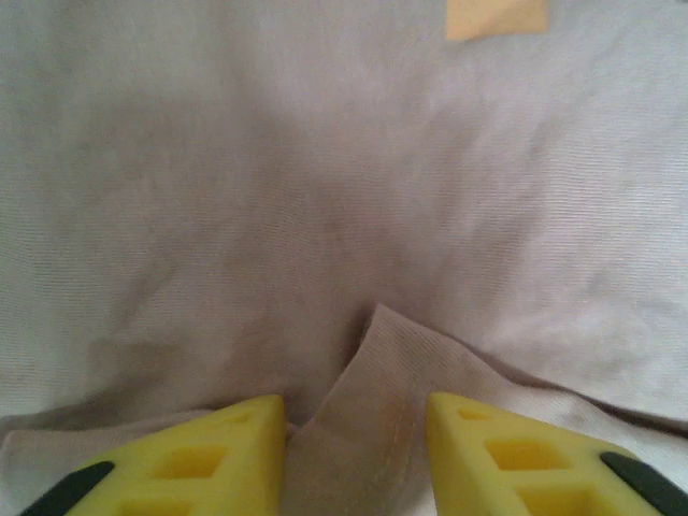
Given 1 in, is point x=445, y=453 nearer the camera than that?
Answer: no
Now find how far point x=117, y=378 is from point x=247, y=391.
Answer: 1.3 in
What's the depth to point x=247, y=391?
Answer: 4.1 in
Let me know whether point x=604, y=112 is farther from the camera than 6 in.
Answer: no
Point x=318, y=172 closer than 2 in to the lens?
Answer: no
